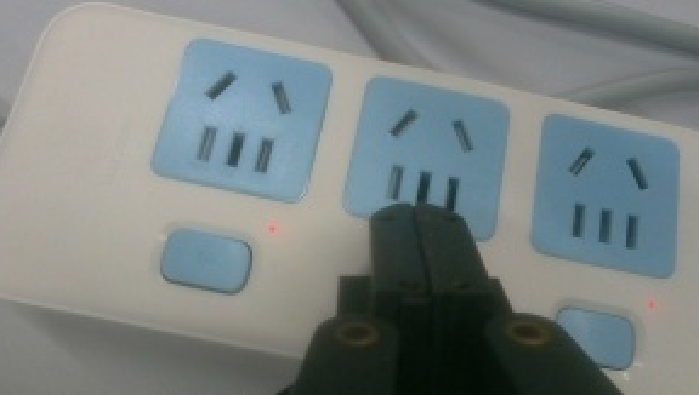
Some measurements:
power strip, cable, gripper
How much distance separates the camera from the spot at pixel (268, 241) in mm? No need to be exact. Approximately 112 millimetres
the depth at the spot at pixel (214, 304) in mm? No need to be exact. Approximately 108 millimetres
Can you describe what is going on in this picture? A black gripper reaches in from the bottom of the view over an off-white power strip with blue socket panels. Small red lights glow on the strip, and pale cables run behind it on a light grey surface.
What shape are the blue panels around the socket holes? They are roughly square with rounded corners.
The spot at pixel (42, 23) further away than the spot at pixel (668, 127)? Yes
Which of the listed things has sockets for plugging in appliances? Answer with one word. Strip
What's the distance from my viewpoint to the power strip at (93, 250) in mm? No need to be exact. Approximately 109 millimetres
